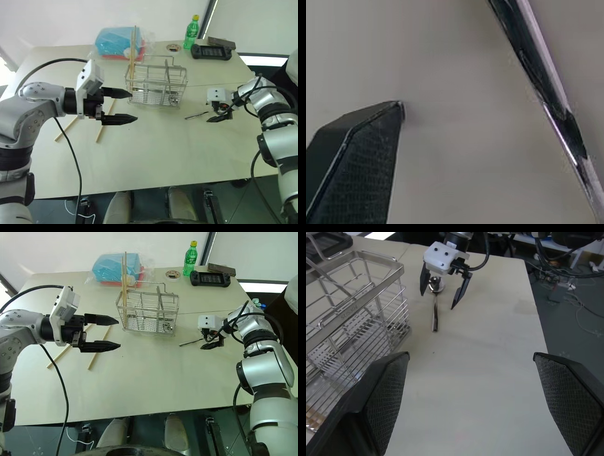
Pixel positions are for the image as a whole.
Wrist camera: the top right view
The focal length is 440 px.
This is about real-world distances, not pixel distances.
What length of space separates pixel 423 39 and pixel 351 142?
0.038 meters

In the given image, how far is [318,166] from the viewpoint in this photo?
0.233ft

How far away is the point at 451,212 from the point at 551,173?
27 millimetres

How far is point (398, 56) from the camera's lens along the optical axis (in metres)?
0.106

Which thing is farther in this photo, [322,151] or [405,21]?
[405,21]

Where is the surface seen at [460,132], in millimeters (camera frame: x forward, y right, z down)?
(110, 2, 5)

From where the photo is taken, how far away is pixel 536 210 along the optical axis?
11.5 centimetres

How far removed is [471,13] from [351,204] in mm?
53

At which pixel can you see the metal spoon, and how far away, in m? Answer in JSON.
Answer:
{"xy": [512, 18], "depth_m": 0.103}

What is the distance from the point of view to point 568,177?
0.114 m

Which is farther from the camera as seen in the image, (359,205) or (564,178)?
(564,178)

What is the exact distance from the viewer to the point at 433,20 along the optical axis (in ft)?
0.340

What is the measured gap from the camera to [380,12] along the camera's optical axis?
0.103m

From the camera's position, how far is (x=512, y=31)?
0.341ft

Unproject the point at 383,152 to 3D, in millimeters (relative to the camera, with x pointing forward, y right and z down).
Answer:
(91, -14, 8)

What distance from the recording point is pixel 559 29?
0.105 meters

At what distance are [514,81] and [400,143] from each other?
0.032m
